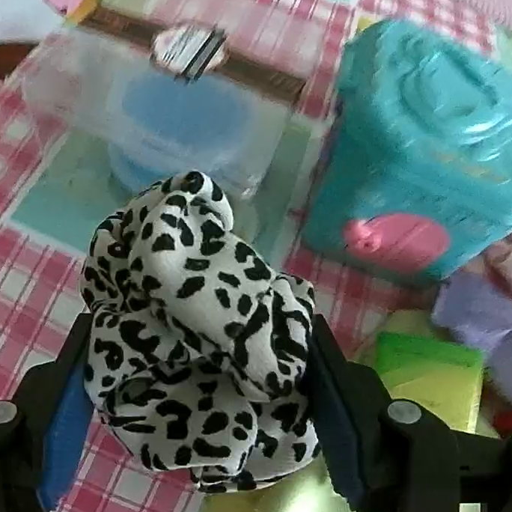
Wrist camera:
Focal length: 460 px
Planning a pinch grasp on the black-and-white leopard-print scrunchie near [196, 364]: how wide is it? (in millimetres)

Close to 48 mm.

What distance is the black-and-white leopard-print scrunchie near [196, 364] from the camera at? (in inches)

That's 3.7 in.

